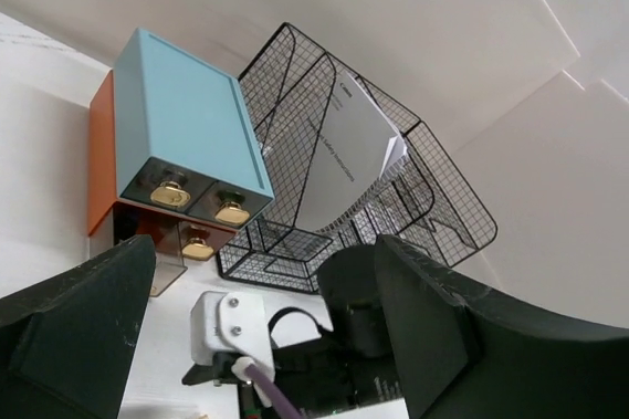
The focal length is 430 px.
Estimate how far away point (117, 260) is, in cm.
11.7
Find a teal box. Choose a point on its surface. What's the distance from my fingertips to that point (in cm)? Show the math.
Where the fingertips would meet: at (261, 243), depth ≈ 14.9 cm
Teal box: at (188, 152), depth ≈ 45.3 cm
Ahead = object depth - fingertip depth = 45.3 - 14.9 = 30.4 cm
Right of the fingertips ≈ -8.8 cm
Down from the fingertips ≈ -6.3 cm
Total distance = √(ahead² + right² + down²) = √(30.4² + (-8.8)² + (-6.3)²) = 32.3 cm
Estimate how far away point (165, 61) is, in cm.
53.6
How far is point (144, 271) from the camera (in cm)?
13.8
